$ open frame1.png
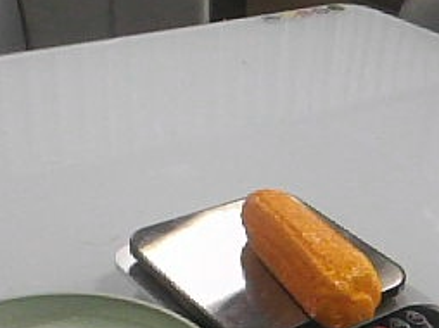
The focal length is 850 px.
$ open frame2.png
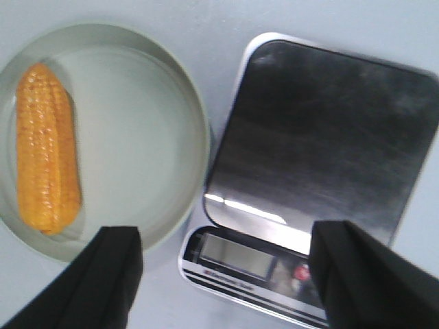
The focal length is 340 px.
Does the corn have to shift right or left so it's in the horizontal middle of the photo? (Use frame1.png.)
left

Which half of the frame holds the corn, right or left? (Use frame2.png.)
left

